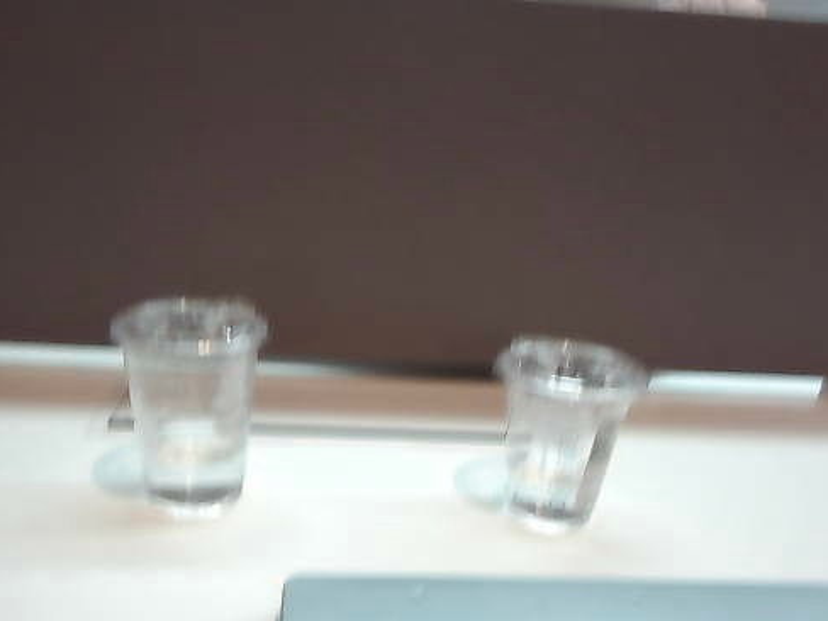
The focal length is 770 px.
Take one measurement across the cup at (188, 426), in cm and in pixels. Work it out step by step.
True span ≈ 14.1 cm
Edge pixels: (188, 299), (188, 516)
Span in pixels = 516 − 299 = 217 px
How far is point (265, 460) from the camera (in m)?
0.581
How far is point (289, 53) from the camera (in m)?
0.623
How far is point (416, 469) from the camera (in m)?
0.580
